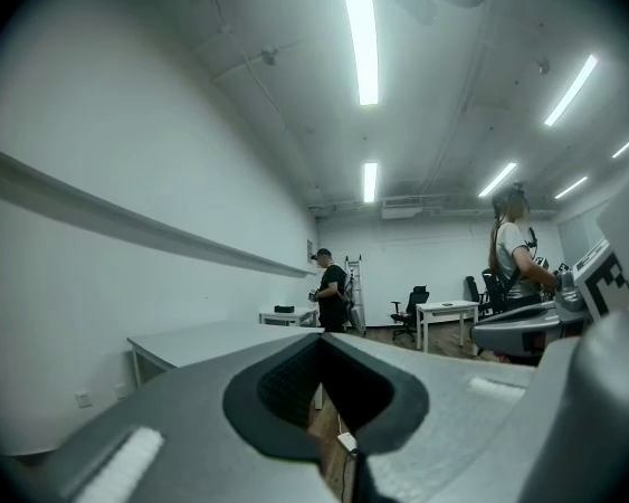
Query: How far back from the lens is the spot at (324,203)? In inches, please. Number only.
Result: 146.0
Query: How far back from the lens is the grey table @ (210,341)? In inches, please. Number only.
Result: 34.1
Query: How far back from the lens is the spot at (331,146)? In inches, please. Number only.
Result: 95.7
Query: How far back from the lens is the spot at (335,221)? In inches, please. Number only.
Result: 175.5
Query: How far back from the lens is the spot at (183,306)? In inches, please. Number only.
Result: 42.4
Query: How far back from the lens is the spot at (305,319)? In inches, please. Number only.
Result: 87.2
